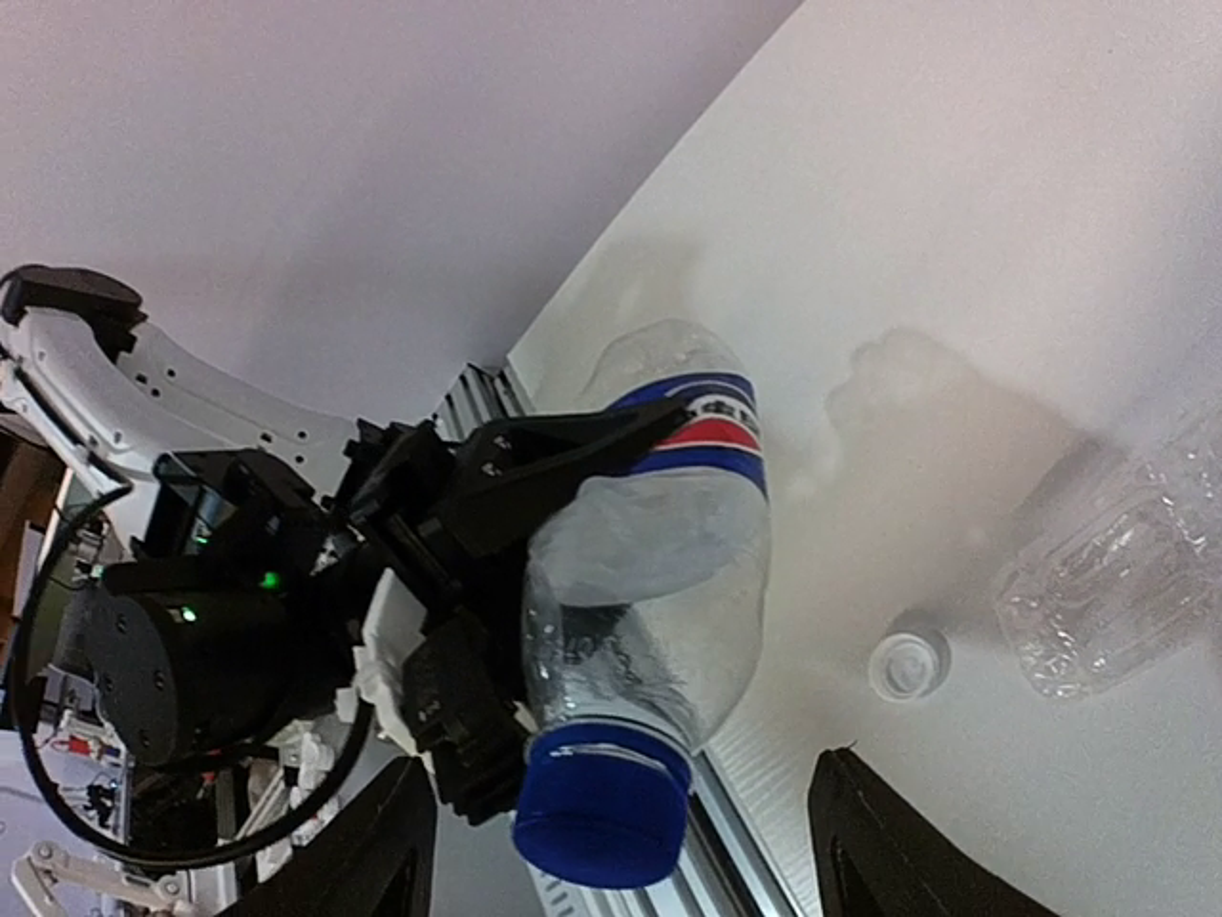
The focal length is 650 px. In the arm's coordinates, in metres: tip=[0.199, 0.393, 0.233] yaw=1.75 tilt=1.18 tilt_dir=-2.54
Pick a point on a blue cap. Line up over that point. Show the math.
Blue cap: pixel (600, 822)
Going straight down, the gripper lands at: (650, 793)
Error right in the image ≈ -0.006 m
Error up in the image ≈ -0.005 m
Image right, in the arm's axes = (cos(yaw), sin(yaw)) = (cos(1.75), sin(1.75)) = (-0.178, 0.984)
Image up, in the arm's axes = (-sin(yaw), cos(yaw)) = (-0.984, -0.178)
Move = error right · image right + error up · image up = -0.006 · (-0.178, 0.984) + (-0.005) · (-0.984, -0.178) = (0.006, -0.005) m
New position = tip + move = (0.199, 0.393) + (0.006, -0.005) = (0.205, 0.388) m
Length of the move = √(0.006² + (-0.005)²) = 0.008 m
Lined up to begin with (within 0.02 m)? 0.008 < 0.02, so yes
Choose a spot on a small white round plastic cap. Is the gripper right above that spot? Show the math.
Small white round plastic cap: pixel (909, 667)
Going straight down, the gripper lands at: (650, 793)
Error right in the image ≈ -0.027 m, after correcting for the viewing angle (in raw pixels, the point is right of the landing spot)
Error up in the image ≈ 0.057 m
Image right, in the arm's axes = (cos(yaw), sin(yaw)) = (cos(1.75), sin(1.75)) = (-0.178, 0.984)
Image up, in the arm's axes = (-sin(yaw), cos(yaw)) = (-0.984, -0.178)
Move = error right · image right + error up · image up = -0.027 · (-0.178, 0.984) + 0.057 · (-0.984, -0.178) = (-0.051, -0.037) m
New position = tip + move = (0.199, 0.393) + (-0.051, -0.037) = (0.148, 0.356) m
Length of the move = √((-0.051)² + (-0.037)²) = 0.063 m
Lined up (within 0.02 m)? 0.063 ≥ 0.02, so no
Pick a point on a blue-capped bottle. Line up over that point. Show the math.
Blue-capped bottle: pixel (646, 574)
Going straight down, the gripper lands at: (650, 793)
Error right in the image ≈ -0.015 m
Error up in the image ≈ 0.051 m
Image right, in the arm's axes = (cos(yaw), sin(yaw)) = (cos(1.75), sin(1.75)) = (-0.178, 0.984)
Image up, in the arm's axes = (-sin(yaw), cos(yaw)) = (-0.984, -0.178)
Move = error right · image right + error up · image up = -0.015 · (-0.178, 0.984) + 0.051 · (-0.984, -0.178) = (-0.048, -0.024) m
New position = tip + move = (0.199, 0.393) + (-0.048, -0.024) = (0.151, 0.369) m
Length of the move = √((-0.048)² + (-0.024)²) = 0.054 m
Lined up to begin with (within 0.02 m)? 0.054 ≥ 0.02, so no
